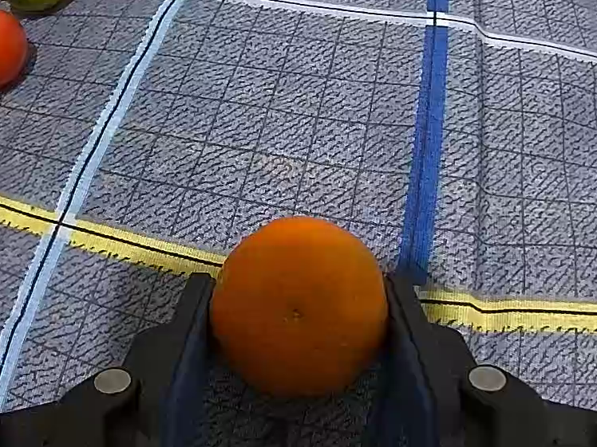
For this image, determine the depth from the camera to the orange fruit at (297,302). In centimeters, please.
9.5 centimeters.
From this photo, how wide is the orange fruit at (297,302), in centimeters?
3.7 centimeters.
